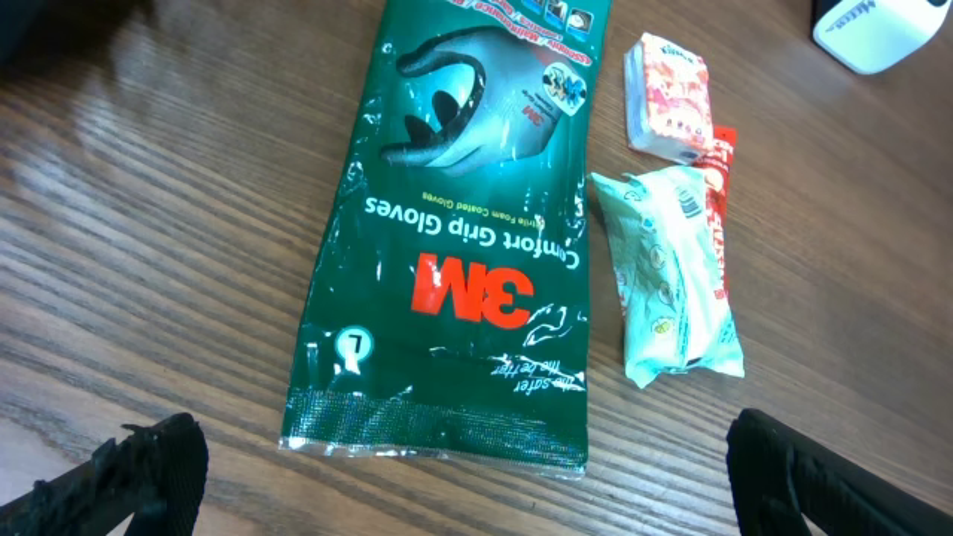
Q1. how far do the fingers have to go forward to get to the green glove pack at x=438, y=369
Answer in a sentence.
A1. The remaining forward travel before the fingers are even with the green glove pack is 10.3 centimetres.

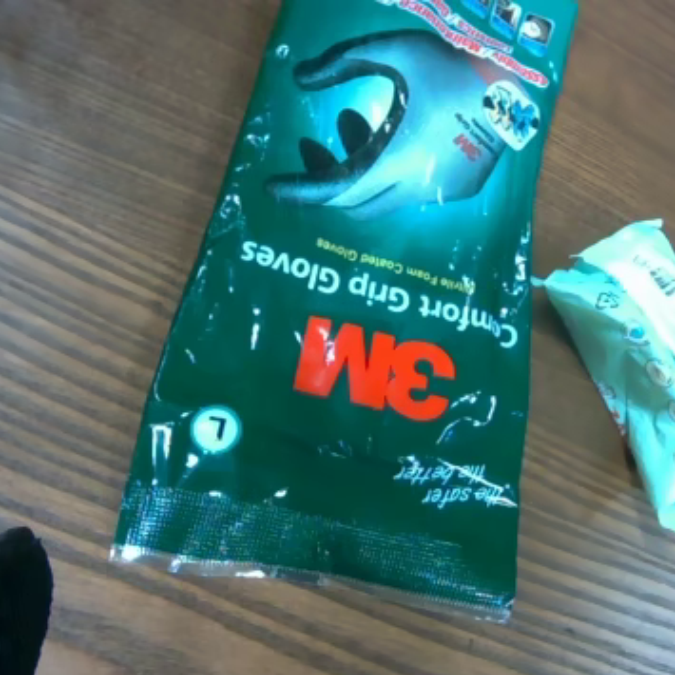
Q2. how far do the fingers have to go forward to get to the green glove pack at x=326, y=468
Answer in a sentence.
A2. The remaining forward travel before the fingers are even with the green glove pack at x=326, y=468 is 10.1 centimetres.

